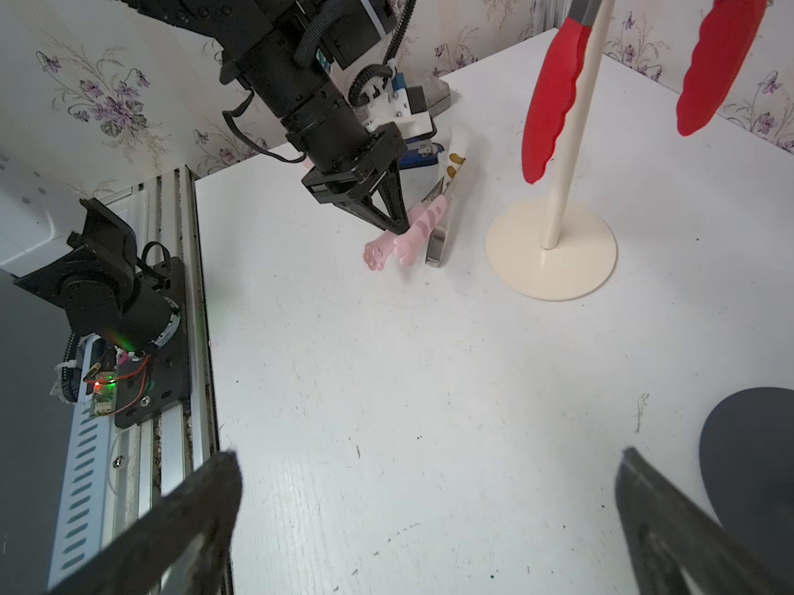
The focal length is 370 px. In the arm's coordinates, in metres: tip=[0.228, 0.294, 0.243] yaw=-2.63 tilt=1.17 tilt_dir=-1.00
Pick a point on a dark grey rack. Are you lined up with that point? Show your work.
Dark grey rack: pixel (760, 450)
Where the gripper would land if it went straight down: (468, 556)
Gap right in the picture ~ 0.225 m
Gap up in the picture ~ 0.060 m
Picture right, in the arm's axes = (cos(yaw), sin(yaw)) = (cos(-2.63), sin(-2.63)) = (-0.872, -0.490)
Picture up, in the arm's axes = (-sin(yaw), cos(yaw)) = (0.490, -0.872)
Move = gap right * picture right + gap up * picture up = 0.225 * (-0.872, -0.490) + 0.060 * (0.490, -0.872) = (-0.167, -0.163) m
Goal = tip + move = (0.228, 0.294) + (-0.167, -0.163) = (0.061, 0.131) m
Length of the move = sqrt((-0.167)**2 + (-0.163)**2) = 0.233 m
Lined up (within 0.02 m)? 0.233 >= 0.02, so no
